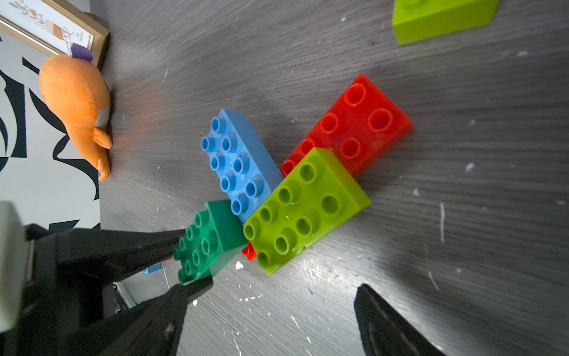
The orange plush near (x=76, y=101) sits 37.6 cm from the camera.
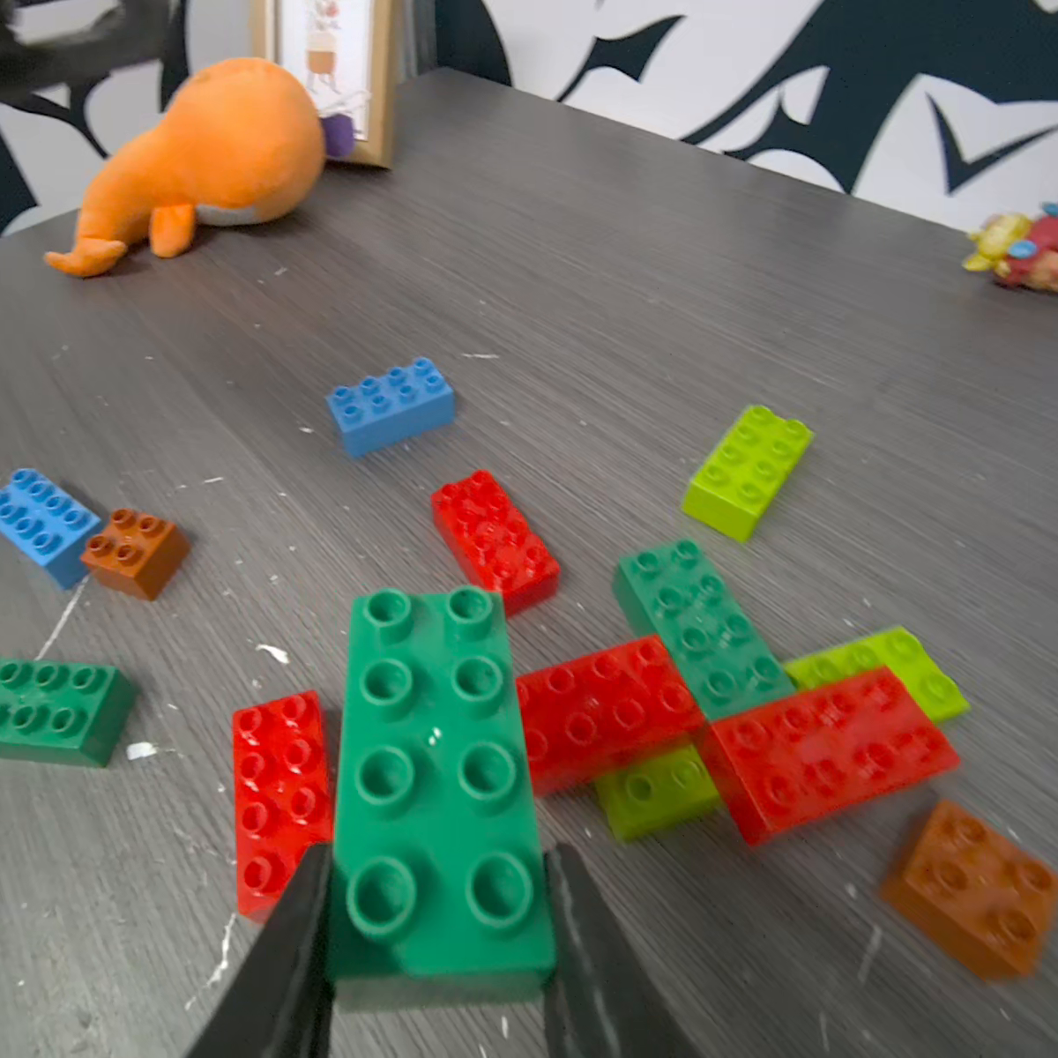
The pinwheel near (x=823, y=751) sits 17.9 cm from the camera.
